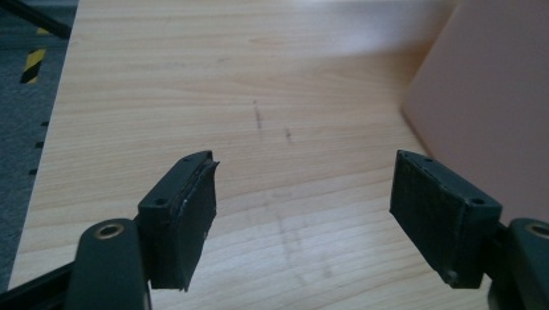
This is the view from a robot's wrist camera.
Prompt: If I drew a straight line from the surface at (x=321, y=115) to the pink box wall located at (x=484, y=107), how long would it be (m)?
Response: roughly 0.109 m

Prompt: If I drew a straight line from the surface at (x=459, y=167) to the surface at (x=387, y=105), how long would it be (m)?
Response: roughly 0.079 m

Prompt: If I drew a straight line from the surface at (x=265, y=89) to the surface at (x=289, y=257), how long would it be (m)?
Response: roughly 0.140 m

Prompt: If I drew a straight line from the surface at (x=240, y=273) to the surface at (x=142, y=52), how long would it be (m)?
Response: roughly 0.209 m

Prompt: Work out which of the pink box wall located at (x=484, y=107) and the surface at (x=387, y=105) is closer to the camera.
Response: the pink box wall located at (x=484, y=107)

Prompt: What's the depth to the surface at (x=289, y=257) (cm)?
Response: roughly 17.0 cm

